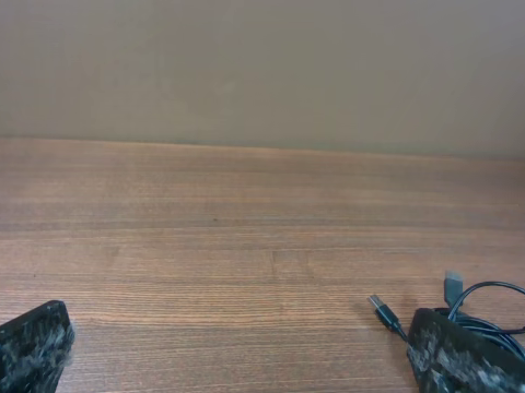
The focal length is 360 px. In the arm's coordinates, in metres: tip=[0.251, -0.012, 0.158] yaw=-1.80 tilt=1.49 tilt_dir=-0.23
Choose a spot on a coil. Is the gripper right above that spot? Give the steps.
Coil: at (506, 317)
Going straight down, the gripper lands: below the image
Offset right in the image ≈ 0.262 m
Offset up in the image ≈ 0.166 m
Image right, in the arm's axes = (cos(yaw), sin(yaw)) = (cos(-1.80), sin(-1.80)) = (-0.227, -0.974)
Image up, in the arm's axes = (-sin(yaw), cos(yaw)) = (0.974, -0.227)
Move = offset right × image right + offset up × image up = 0.262 × (-0.227, -0.974) + 0.166 × (0.974, -0.227) = (0.102, -0.293) m
Target = tip + move = (0.251, -0.012) + (0.102, -0.293) = (0.353, -0.305) m
Length of the move = √(0.102² + (-0.293)²) = 0.310 m
Lined up (within 0.02 m)? 0.310 ≥ 0.02, so no
